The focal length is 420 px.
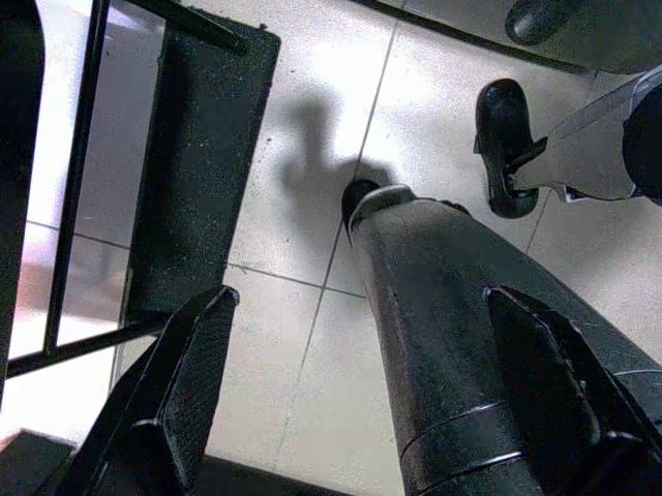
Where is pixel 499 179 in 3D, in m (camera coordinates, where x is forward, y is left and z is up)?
(0.582, -0.228, 0.094)

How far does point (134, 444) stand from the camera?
0.219ft

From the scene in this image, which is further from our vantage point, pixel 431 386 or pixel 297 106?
pixel 297 106

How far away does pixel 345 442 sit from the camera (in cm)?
70.9

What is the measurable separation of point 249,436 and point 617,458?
2.318 ft

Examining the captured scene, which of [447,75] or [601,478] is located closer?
[601,478]

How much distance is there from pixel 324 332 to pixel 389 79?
389 mm

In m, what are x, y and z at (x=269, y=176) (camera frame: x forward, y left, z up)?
(0.616, 0.095, 0.104)

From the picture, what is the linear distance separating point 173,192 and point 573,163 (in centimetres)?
50.7

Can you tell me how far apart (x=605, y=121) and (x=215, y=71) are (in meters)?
0.471

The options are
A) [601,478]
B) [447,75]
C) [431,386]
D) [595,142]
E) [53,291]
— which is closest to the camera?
[601,478]

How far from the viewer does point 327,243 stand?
2.060ft

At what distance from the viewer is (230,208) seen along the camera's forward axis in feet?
2.019

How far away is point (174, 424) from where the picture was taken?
7.1 centimetres

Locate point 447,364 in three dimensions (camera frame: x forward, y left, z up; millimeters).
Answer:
(120, -32, -33)

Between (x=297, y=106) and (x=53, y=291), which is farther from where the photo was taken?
(x=297, y=106)

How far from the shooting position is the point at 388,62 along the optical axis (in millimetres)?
571

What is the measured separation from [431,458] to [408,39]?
0.574m

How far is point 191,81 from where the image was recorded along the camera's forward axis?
1.896 feet

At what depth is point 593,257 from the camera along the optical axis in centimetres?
64.2

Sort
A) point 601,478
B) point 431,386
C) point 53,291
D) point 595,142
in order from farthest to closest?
point 53,291 > point 595,142 > point 431,386 > point 601,478

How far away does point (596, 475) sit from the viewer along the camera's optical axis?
0.073 metres

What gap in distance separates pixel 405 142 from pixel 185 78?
31.7 cm
